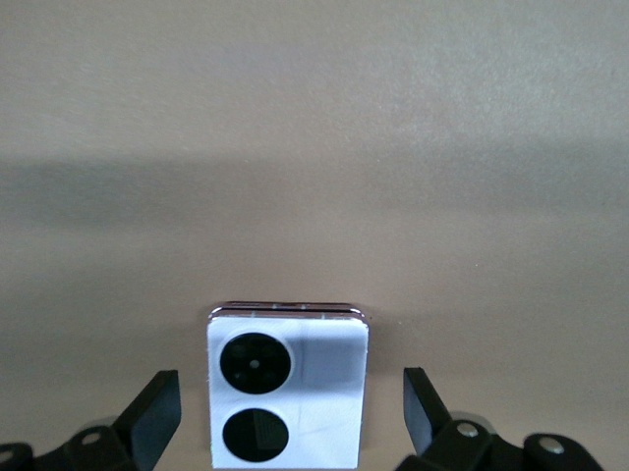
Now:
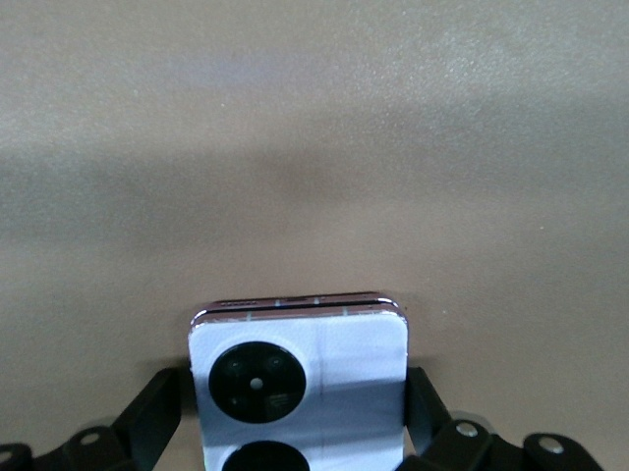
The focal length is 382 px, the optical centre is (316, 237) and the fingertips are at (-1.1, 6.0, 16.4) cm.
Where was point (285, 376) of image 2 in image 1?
[275, 360]
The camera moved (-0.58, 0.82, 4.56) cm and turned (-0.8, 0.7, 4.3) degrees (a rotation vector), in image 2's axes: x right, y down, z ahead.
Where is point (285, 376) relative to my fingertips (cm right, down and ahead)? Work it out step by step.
Same point in image 1: (275, 360)
Lens distortion: small
With the camera's turn undone = (275, 360) rotated by (0.8, -0.7, -4.3) degrees = (280, 357)
Disparity in y = 357 - 376 = -19 px
Pixels from centre = 357 - 237 = 120 px
Depth = (focal length × move down - pixels from centre × move ahead) / disparity = (382 × 0.82 - 120 × 4.56) / (-19) = (313.24 - 547.2) / (-19) = -233.96 / (-19) = 12.3 cm
Right of the camera = (x - centre x) × depth / focal length = (285 - 316) × 12.3 / 382 = -1.0 cm
Down from the camera = (y - centre y) × depth / focal length = (376 - 237) × 12.3 / 382 = 4.5 cm
From the fingertips = (right, down, depth) - fingertips = (-1.0, 4.5, 12.3) - (-1.1, 6.0, 16.4) = (0.1, -1.5, -4.1) cm
Between the fingers? no
